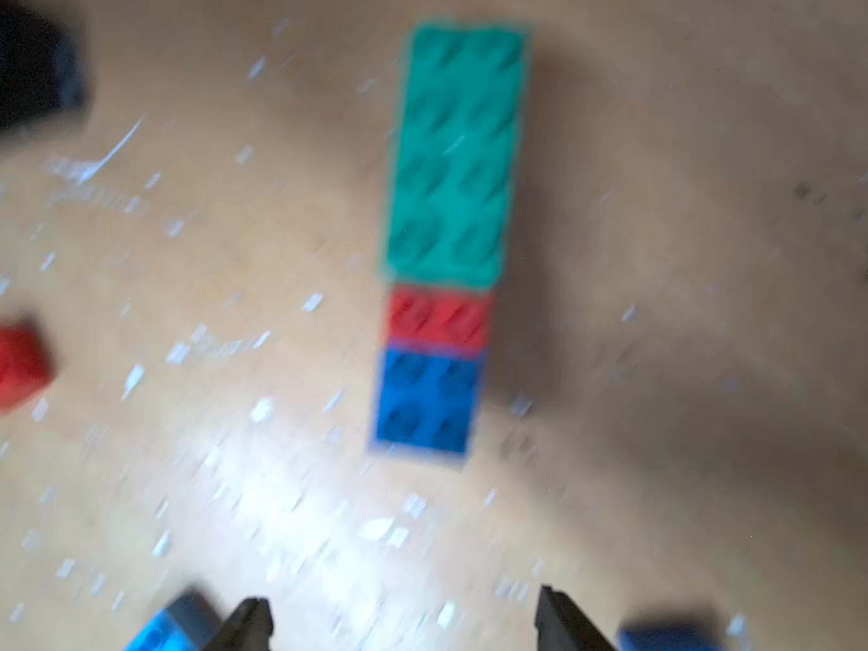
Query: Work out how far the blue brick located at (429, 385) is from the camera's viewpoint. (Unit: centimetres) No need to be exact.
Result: 13
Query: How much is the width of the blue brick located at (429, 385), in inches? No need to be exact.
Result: 1
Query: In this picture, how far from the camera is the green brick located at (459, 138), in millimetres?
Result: 112
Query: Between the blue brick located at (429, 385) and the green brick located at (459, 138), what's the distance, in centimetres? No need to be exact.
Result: 6
